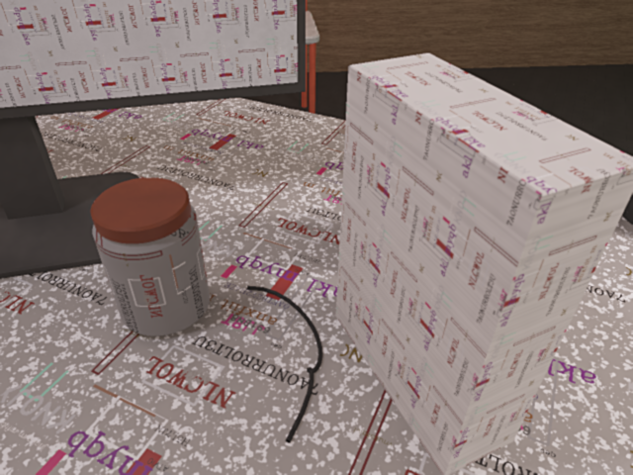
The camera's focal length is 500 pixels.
distance from the jar at [151, 254] to pixel [591, 152]: 11.5 inches
distance from the box at [465, 245] to pixel [162, 251]: 8.9 inches
distance from pixel [20, 106] to pixel [234, 263]: 9.8 inches
distance from pixel [41, 231] to pixel [363, 199]: 14.8 inches
pixel [363, 199] camera range: 13.3 inches
the box at [465, 245] depth: 9.8 inches
farther from viewpoint the jar at [151, 254] vs pixel [234, 263]: pixel [234, 263]
